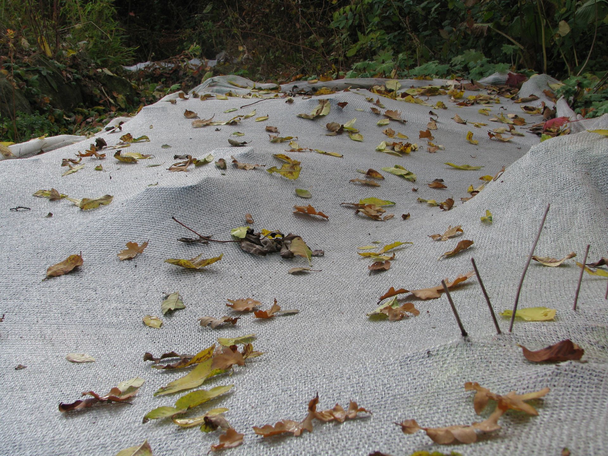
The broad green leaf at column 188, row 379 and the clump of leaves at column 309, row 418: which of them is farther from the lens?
The broad green leaf

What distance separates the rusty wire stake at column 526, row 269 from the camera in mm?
711 millimeters

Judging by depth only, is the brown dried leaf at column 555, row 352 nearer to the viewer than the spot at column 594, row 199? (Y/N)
Y

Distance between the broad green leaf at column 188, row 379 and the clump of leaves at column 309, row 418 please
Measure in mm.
187 millimeters

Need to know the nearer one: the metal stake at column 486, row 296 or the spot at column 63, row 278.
The metal stake at column 486, row 296

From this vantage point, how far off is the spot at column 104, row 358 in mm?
901 millimeters

